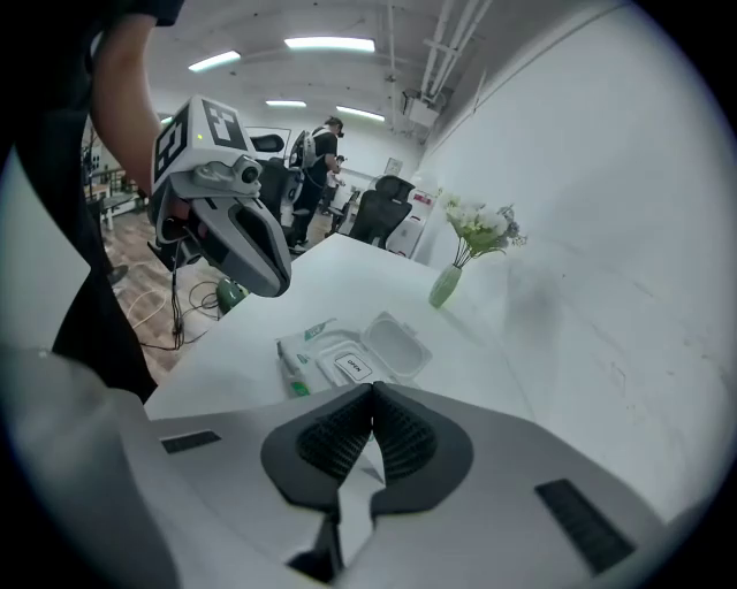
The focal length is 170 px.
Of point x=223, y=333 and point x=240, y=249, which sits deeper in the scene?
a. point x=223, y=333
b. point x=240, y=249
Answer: a. point x=223, y=333
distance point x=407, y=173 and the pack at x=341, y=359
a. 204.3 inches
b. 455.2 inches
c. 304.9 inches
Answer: a. 204.3 inches
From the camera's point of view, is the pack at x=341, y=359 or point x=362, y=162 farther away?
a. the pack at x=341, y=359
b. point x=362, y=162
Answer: b. point x=362, y=162
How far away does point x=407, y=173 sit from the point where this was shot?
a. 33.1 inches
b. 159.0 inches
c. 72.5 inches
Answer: b. 159.0 inches
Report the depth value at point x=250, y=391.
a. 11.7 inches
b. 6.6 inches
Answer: b. 6.6 inches
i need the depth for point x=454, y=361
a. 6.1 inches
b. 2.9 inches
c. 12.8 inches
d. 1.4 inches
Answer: c. 12.8 inches
